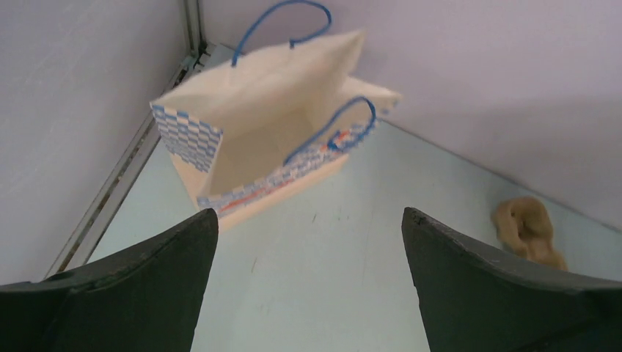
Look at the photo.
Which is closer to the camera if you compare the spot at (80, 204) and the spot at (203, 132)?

the spot at (203, 132)

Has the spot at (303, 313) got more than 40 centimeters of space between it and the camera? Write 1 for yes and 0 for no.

1

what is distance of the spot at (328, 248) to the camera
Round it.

about 59 centimeters

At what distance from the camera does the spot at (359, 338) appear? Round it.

about 56 centimeters

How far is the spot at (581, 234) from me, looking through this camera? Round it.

about 77 centimeters

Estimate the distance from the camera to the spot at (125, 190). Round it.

about 54 centimeters

